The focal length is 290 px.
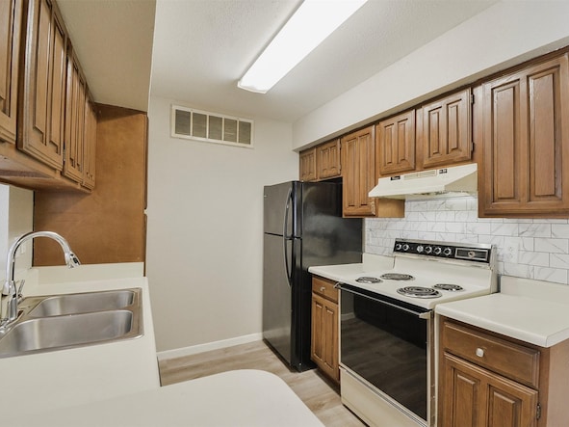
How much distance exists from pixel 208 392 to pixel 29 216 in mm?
1891

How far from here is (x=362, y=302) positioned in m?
2.00

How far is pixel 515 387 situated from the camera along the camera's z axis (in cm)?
122

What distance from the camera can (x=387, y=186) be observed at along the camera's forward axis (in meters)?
2.22

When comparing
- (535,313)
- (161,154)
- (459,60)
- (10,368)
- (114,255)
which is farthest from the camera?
(161,154)

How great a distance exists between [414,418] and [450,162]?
4.99 ft

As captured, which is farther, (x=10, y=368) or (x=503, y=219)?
(x=503, y=219)

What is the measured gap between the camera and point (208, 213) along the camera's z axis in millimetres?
3044

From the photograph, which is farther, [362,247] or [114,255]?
[362,247]

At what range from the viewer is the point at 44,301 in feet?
5.22

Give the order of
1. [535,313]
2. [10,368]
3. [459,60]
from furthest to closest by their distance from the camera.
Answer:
[459,60]
[535,313]
[10,368]

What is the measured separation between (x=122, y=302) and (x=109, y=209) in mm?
692

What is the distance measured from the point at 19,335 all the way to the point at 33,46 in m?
1.14

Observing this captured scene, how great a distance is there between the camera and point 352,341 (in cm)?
209

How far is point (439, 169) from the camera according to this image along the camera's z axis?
6.24ft

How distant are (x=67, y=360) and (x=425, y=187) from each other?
76.3 inches

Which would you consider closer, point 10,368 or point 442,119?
point 10,368

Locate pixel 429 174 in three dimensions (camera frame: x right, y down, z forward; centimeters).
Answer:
(96, -25, 192)

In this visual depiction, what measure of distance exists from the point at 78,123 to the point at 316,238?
1.94 metres

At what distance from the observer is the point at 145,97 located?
6.24ft

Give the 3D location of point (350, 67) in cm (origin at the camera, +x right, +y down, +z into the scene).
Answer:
(50, -109, 218)

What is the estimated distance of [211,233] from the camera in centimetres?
305

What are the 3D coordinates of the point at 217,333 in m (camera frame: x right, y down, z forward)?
(-0.71, 1.25, 3.07)
